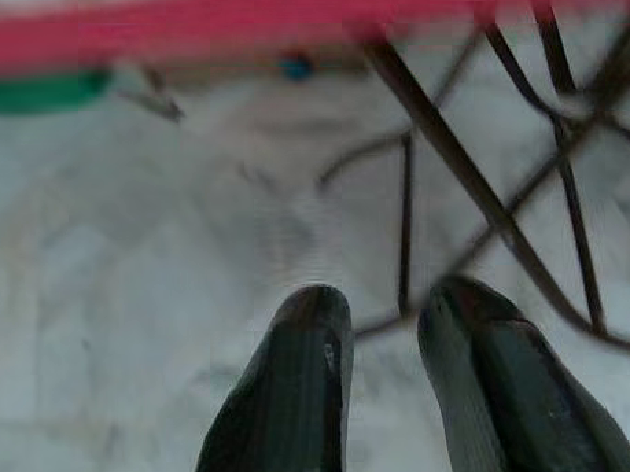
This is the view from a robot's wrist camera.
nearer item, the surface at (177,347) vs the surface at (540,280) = The surface at (540,280).
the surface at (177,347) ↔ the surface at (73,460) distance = 24 centimetres.
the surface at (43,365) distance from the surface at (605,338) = 95 centimetres.
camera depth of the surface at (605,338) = 71 centimetres.
